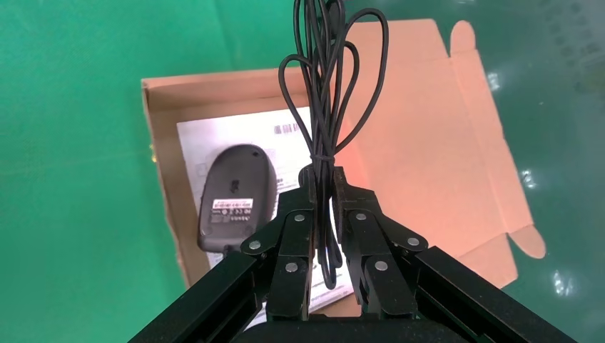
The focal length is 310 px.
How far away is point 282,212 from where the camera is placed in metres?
0.12

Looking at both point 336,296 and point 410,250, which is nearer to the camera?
point 410,250

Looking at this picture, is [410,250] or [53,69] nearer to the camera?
[410,250]

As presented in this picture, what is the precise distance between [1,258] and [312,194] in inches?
9.50

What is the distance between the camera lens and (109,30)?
28.4 centimetres

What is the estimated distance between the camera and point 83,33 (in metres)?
0.27

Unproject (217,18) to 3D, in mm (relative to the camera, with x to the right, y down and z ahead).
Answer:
(-95, -171, 339)

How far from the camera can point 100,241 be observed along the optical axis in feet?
0.82

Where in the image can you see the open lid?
[428, 143]

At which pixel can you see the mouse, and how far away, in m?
(235,196), 0.267 m

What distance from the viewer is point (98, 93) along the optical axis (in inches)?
10.59

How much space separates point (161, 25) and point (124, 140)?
0.410ft

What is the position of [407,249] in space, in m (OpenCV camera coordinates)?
(0.033, 0.024, 0.098)

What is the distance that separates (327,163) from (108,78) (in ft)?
0.79

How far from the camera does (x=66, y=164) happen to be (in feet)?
0.81

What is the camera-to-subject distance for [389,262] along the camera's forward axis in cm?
9.0

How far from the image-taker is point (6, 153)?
0.758ft

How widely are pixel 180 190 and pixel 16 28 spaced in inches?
7.11
